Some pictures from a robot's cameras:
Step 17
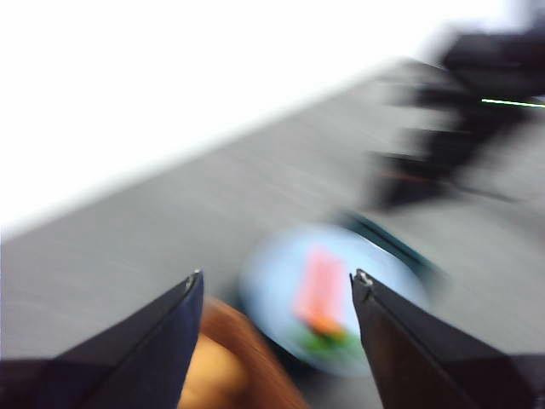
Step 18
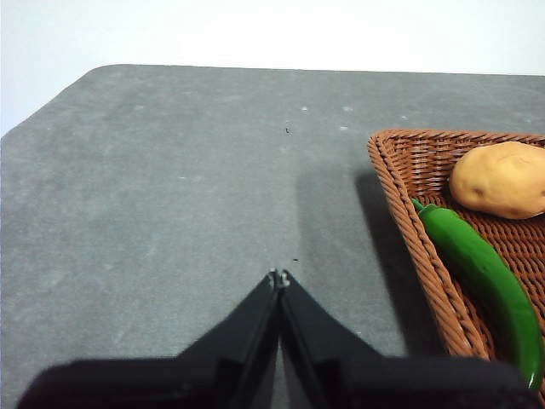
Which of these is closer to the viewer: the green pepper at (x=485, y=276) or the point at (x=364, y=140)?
The green pepper at (x=485, y=276)

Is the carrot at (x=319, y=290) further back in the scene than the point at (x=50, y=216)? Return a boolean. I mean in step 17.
False

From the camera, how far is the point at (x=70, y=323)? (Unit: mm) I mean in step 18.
250 millimeters

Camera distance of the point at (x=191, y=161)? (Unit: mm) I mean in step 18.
425 millimeters

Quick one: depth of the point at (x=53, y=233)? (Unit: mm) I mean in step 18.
319 millimeters

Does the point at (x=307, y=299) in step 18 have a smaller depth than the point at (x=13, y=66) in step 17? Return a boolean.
True

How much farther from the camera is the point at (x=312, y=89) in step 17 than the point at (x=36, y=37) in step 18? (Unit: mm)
290 millimeters

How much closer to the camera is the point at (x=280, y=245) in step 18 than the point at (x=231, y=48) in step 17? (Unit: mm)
461 millimeters

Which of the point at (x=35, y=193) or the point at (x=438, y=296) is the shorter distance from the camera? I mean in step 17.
The point at (x=438, y=296)

